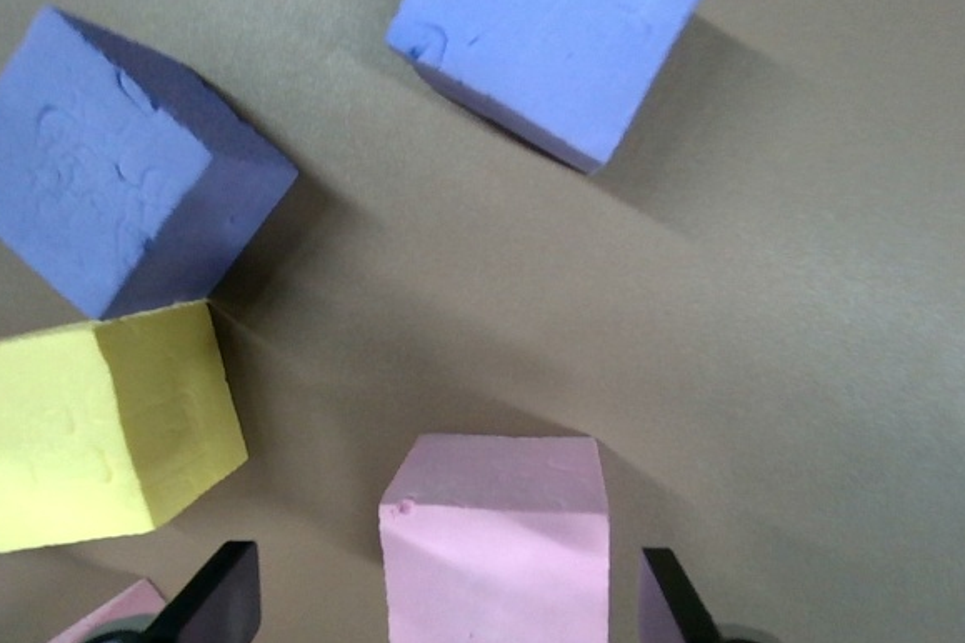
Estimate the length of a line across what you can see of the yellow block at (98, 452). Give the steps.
Real size: about 6.4 cm
Edges: (73, 323), (116, 537)
Size in pixels = sqrt((116 - 73)^2 + (537 - 323)^2) = 218 px
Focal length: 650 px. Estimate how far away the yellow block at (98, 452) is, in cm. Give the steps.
Distance from the camera = focal length * real size / size in pixels = 650 * 6.4 / 218 = 19.1 cm
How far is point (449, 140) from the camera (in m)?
0.214
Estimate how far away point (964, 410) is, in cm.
21.2
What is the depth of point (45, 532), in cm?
19.1
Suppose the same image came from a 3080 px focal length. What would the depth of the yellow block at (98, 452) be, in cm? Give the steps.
Distance from the camera = focal length * real size / size in pixels = 3080 * 6.4 / 218 = 90.4 cm
